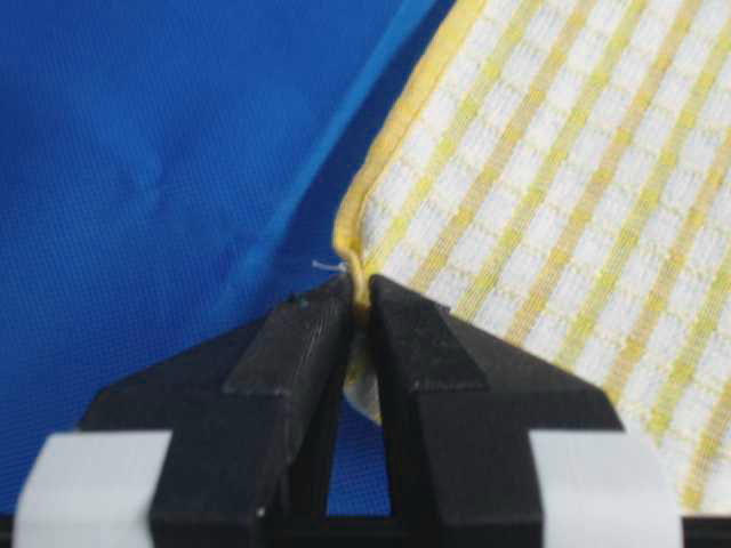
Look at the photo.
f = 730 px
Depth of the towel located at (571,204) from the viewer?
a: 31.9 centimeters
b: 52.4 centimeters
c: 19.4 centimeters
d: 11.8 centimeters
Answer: c
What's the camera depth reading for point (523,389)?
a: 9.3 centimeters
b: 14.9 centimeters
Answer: a
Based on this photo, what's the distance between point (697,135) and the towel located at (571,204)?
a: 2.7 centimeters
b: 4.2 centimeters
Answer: b
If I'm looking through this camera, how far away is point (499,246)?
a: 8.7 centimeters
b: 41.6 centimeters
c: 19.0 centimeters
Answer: c
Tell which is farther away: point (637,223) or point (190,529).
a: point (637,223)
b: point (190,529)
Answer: a
